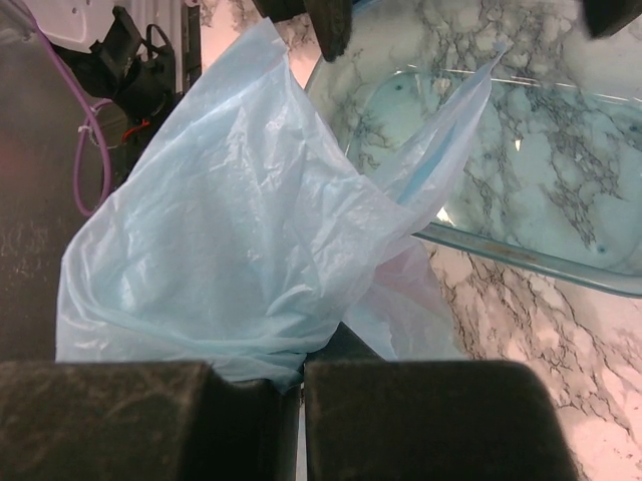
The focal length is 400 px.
**How far off is the plastic bag @ 242,237 from the hand's fingertips in mm? Format: JSON**
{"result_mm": 56}

